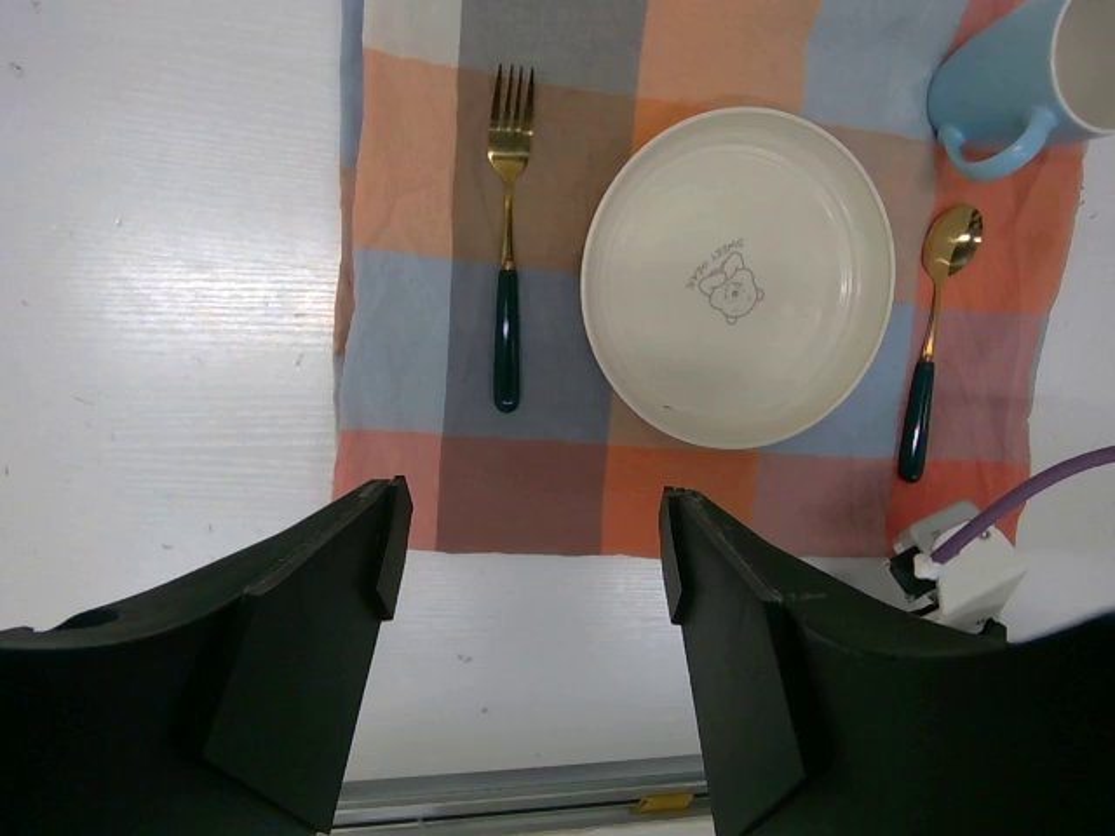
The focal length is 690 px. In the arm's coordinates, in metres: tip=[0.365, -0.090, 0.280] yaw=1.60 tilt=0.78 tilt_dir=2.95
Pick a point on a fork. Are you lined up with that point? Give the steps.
Fork: at (513, 105)
Spot straight below the gripper: (456, 396)
Gap right in the image ≈ 0.032 m
Gap up in the image ≈ 0.161 m
Image right, in the arm's axes = (cos(yaw), sin(yaw)) = (cos(1.60), sin(1.60)) = (-0.029, 1.000)
Image up, in the arm's axes = (-sin(yaw), cos(yaw)) = (-1.000, -0.029)
Move = gap right * image right + gap up * image up = 0.032 * (-0.029, 1.000) + 0.161 * (-1.000, -0.029) = (-0.162, 0.027) m
New position = tip + move = (0.365, -0.090) + (-0.162, 0.027) = (0.203, -0.063) m
Distance to move = sqrt((-0.162)^2 + 0.027^2) = 0.164 m
Lined up (within 0.02 m)? 0.164 >= 0.02, so no
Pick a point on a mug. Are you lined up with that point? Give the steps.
Mug: at (1028, 86)
Spot straight below the gripper: (456, 396)
Gap right in the image ≈ 0.288 m
Gap up in the image ≈ 0.166 m
Image right, in the arm's axes = (cos(yaw), sin(yaw)) = (cos(1.60), sin(1.60)) = (-0.029, 1.000)
Image up, in the arm's axes = (-sin(yaw), cos(yaw)) = (-1.000, -0.029)
Move = gap right * image right + gap up * image up = 0.288 * (-0.029, 1.000) + 0.166 * (-1.000, -0.029) = (-0.174, 0.283) m
New position = tip + move = (0.365, -0.090) + (-0.174, 0.283) = (0.191, 0.193) m
Distance to move = sqrt((-0.174)^2 + 0.283^2) = 0.332 m
Lined up (within 0.02 m)? 0.332 >= 0.02, so no
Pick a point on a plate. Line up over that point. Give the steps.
Plate: at (737, 270)
Spot straight below the gripper: (456, 396)
Gap right in the image ≈ 0.172 m
Gap up in the image ≈ 0.077 m
Image right, in the arm's axes = (cos(yaw), sin(yaw)) = (cos(1.60), sin(1.60)) = (-0.029, 1.000)
Image up, in the arm's axes = (-sin(yaw), cos(yaw)) = (-1.000, -0.029)
Move = gap right * image right + gap up * image up = 0.172 * (-0.029, 1.000) + 0.077 * (-1.000, -0.029) = (-0.082, 0.170) m
New position = tip + move = (0.365, -0.090) + (-0.082, 0.170) = (0.283, 0.080) m
Distance to move = sqrt((-0.082)^2 + 0.170^2) = 0.189 m
Already lined up (within 0.02 m)? 0.189 >= 0.02, so no
